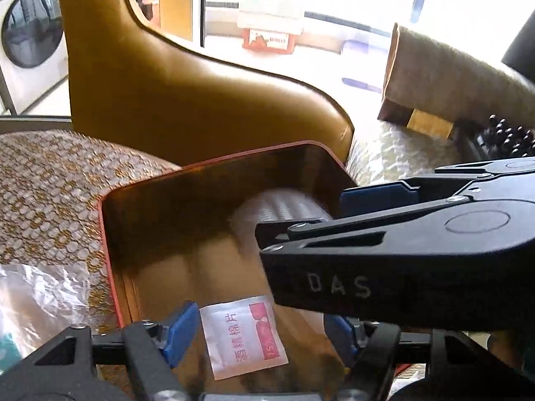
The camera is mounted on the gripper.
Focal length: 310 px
> If the camera rolled a half turn around its lens axis, which side of the image would the patterned cushion at (15,196) be on, right or left?
Right.
> Which side, left or right, should the arm veer to deliberately nudge the patterned cushion at (15,196)?
Left.
